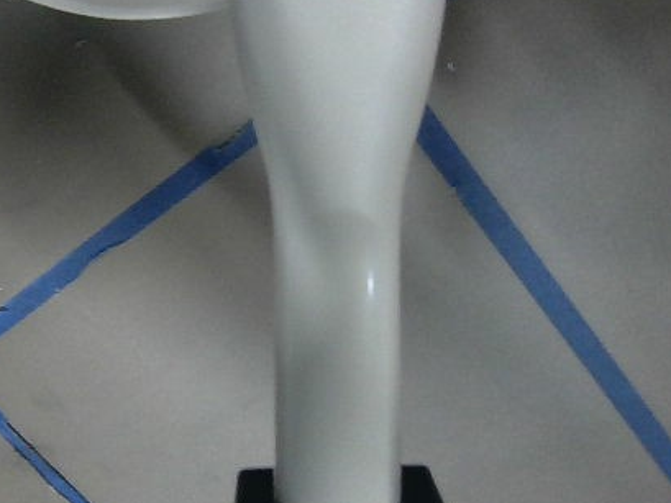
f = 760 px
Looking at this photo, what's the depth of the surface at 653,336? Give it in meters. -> approx. 0.273 m
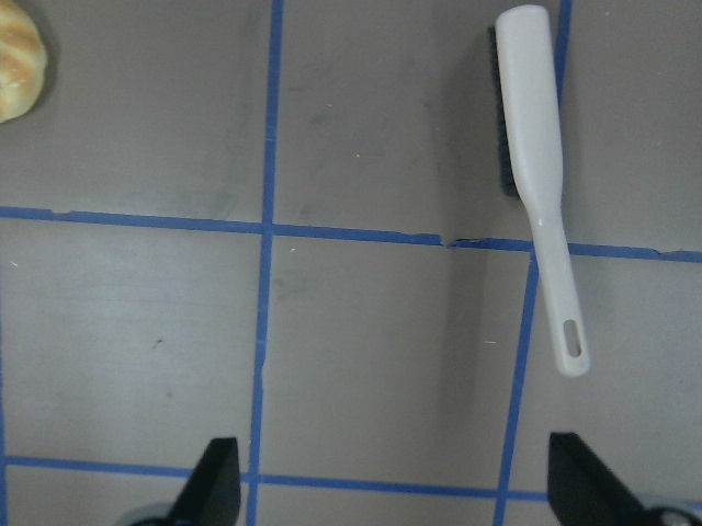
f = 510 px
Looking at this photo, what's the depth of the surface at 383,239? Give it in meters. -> approx. 0.448 m
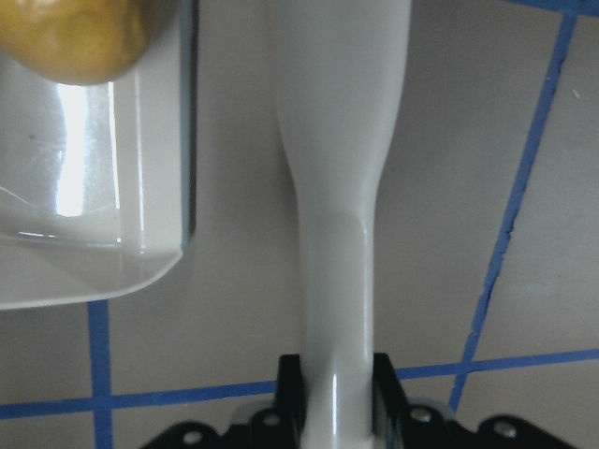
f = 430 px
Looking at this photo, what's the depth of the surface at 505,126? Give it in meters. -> approx. 0.247 m
